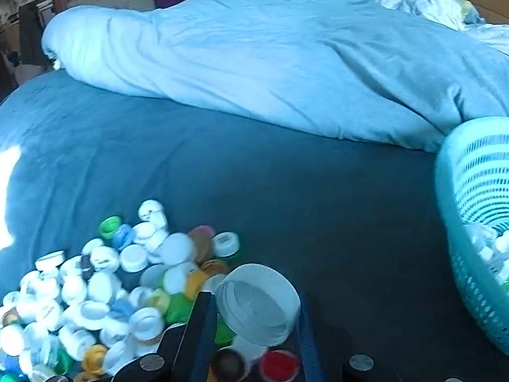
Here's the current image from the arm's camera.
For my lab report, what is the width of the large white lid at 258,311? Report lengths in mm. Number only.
30
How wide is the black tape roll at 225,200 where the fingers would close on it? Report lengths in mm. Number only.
not found
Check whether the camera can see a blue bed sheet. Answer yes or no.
yes
